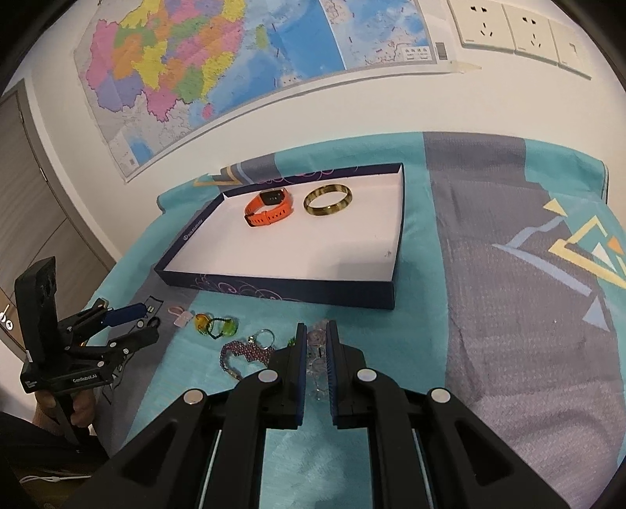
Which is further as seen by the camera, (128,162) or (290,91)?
(128,162)

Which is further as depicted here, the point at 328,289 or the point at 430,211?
the point at 430,211

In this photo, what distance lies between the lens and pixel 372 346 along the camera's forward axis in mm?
153

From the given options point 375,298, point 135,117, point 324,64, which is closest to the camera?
point 375,298

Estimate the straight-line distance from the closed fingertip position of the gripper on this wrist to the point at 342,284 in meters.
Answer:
0.05

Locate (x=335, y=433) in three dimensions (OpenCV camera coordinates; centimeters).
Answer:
(1.2, 9.7, 12.0)

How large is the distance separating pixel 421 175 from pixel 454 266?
0.15 m

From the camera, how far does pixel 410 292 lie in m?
0.17

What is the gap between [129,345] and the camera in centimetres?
16.1

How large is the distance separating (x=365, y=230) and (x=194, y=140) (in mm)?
444

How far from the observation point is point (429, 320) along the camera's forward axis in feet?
0.49

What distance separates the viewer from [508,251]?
0.16 metres

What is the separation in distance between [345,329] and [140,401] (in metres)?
0.22

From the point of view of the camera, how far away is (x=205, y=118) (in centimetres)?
37.6

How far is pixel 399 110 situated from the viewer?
0.917 feet

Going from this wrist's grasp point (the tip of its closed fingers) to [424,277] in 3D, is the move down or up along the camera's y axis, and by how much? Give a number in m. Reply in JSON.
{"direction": "up", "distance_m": 0.032}

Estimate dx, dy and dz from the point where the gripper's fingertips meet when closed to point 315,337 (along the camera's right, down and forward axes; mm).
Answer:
(0, 3, 11)

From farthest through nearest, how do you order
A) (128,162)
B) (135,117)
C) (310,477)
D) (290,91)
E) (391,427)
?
(128,162) → (135,117) → (290,91) → (310,477) → (391,427)

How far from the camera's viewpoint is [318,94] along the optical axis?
30.0cm

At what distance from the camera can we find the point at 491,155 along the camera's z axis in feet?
0.82

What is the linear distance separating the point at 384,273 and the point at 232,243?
200 millimetres

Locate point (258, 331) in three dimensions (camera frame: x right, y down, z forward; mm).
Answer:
(-47, 50, 193)

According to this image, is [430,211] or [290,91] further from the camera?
[290,91]

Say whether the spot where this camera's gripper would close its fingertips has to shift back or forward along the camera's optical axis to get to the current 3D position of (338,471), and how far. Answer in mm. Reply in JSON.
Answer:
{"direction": "back", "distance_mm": 28}

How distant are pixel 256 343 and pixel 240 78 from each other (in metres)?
0.41

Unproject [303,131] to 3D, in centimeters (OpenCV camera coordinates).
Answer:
(-1.9, -23.6, 35.7)

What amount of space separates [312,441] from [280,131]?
17.00 inches
